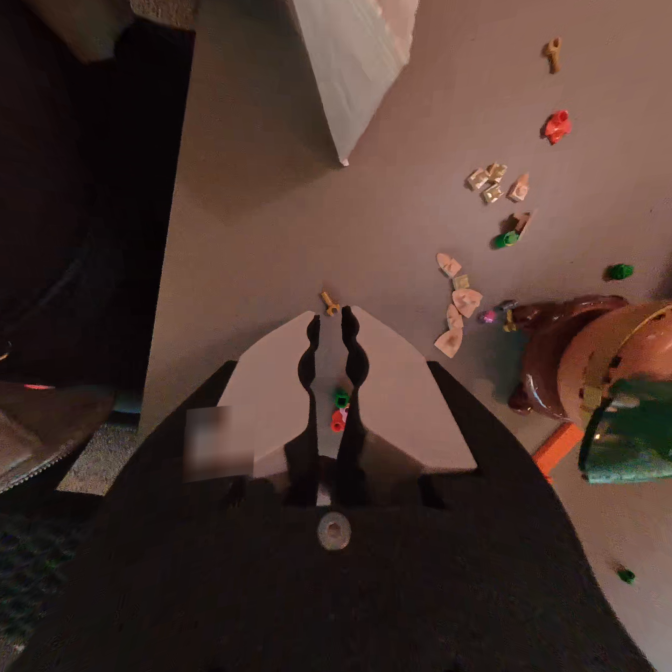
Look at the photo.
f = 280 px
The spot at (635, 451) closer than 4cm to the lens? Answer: Nope
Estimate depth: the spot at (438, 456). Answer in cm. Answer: 6.6cm
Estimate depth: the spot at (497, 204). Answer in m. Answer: 0.166m
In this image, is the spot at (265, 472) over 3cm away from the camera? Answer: Yep
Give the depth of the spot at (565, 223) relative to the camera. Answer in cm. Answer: 17.4cm
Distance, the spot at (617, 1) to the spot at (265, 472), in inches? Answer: 11.2in
